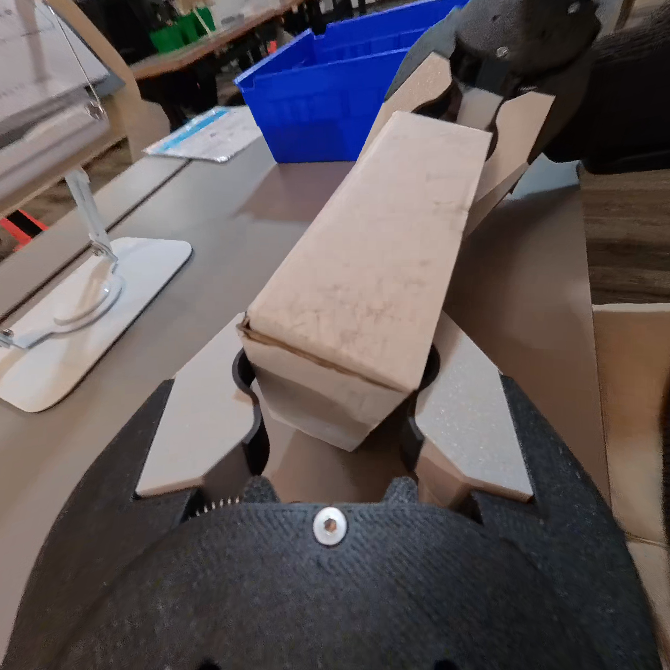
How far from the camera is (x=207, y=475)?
6.2 cm

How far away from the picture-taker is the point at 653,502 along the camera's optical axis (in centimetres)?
18.1

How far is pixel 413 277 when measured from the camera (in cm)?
9.1

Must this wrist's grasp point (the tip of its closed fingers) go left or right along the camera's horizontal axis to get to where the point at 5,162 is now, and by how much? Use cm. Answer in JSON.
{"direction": "left", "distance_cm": 21.2}

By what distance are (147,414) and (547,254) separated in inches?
10.68

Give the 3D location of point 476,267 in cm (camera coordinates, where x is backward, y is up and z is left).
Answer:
(-22.8, 5.4, -11.4)

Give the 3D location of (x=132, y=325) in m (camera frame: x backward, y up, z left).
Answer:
(-0.284, 0.009, 0.204)

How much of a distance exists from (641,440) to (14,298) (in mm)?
674

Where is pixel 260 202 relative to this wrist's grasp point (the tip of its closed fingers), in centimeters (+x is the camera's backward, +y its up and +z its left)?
(-21.9, 16.1, 9.8)

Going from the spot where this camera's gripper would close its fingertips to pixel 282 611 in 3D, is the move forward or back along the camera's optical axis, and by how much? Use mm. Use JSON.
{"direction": "back", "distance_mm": 112}

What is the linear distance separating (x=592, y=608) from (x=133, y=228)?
0.541m

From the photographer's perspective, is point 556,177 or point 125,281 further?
point 125,281

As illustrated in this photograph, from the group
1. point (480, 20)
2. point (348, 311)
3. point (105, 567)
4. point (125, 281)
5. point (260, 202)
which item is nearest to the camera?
point (105, 567)

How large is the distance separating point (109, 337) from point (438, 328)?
310 millimetres

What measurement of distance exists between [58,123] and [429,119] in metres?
0.255

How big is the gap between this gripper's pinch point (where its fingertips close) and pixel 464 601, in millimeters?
125

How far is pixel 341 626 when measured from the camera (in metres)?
0.040

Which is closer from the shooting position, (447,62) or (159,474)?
(159,474)

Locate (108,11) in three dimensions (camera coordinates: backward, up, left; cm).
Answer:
(-207.5, 238.6, 167.3)

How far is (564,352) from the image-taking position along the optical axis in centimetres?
17.3

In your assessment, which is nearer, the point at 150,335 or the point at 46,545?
the point at 46,545

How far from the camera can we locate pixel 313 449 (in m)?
0.174

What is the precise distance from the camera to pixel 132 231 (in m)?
0.410

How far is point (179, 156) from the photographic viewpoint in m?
0.552

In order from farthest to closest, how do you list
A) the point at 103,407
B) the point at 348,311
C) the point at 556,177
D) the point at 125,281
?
the point at 125,281 > the point at 556,177 > the point at 103,407 > the point at 348,311

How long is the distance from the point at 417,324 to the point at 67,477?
26.7 cm

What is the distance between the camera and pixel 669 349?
0.756ft
